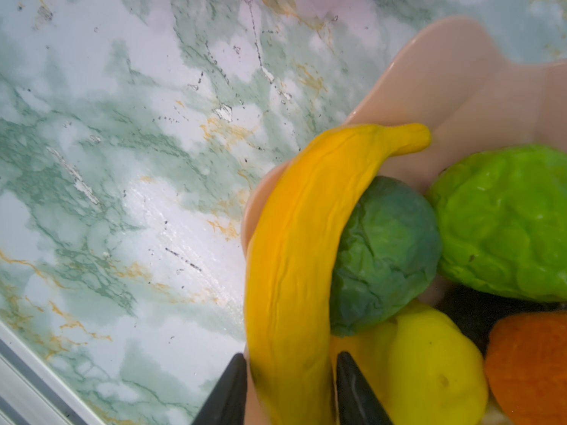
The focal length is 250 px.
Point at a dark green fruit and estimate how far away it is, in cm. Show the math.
Pixel: (386, 252)
Opposite edges: (371, 324), (406, 185)
Size in pixels = sqrt((406 - 371)^2 + (324 - 185)^2) = 143 px
Real size ≈ 5.1 cm
Depth = focal length * real size / size in pixels = 250 * 5.1 / 143 = 8.9 cm
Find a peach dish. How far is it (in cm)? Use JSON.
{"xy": [458, 79], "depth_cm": 11.5}
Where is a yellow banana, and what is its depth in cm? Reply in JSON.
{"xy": [299, 244], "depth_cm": 7.6}
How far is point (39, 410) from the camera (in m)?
0.18
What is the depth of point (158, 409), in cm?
18.2
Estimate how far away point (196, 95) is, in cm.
16.2
